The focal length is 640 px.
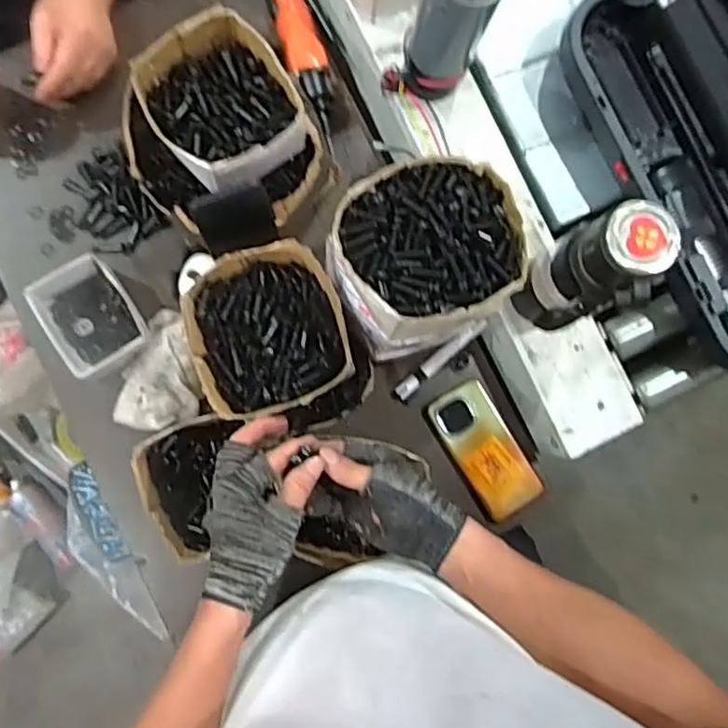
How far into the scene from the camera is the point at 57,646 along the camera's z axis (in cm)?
135.3

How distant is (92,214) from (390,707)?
644 mm

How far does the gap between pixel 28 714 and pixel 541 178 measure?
1412mm

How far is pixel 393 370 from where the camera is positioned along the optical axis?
0.80 m

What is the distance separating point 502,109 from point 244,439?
20.30 inches

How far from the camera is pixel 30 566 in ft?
4.35

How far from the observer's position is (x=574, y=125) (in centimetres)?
77.6

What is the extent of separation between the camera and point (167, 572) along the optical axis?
2.478 feet

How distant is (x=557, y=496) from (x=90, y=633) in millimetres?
1080

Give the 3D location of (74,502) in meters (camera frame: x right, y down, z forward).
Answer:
(-0.467, 0.223, 1.044)

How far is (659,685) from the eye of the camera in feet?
1.53

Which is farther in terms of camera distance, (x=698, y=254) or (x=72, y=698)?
(x=72, y=698)

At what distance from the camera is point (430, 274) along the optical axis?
0.54 meters

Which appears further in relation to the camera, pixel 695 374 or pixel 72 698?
pixel 72 698

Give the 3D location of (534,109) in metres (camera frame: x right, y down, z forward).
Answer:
(0.208, -0.312, 0.783)

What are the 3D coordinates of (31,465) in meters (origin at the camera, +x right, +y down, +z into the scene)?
(-0.688, 0.210, 1.337)

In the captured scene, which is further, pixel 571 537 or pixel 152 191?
pixel 571 537

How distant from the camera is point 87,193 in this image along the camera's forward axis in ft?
2.55

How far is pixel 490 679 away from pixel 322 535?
37.1 centimetres

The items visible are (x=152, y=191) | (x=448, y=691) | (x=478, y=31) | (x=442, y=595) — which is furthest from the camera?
(x=152, y=191)

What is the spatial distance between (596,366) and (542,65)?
0.37 m

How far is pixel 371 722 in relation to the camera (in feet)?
1.32

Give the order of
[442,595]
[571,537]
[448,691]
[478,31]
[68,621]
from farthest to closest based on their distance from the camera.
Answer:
[571,537] > [68,621] > [478,31] > [442,595] > [448,691]
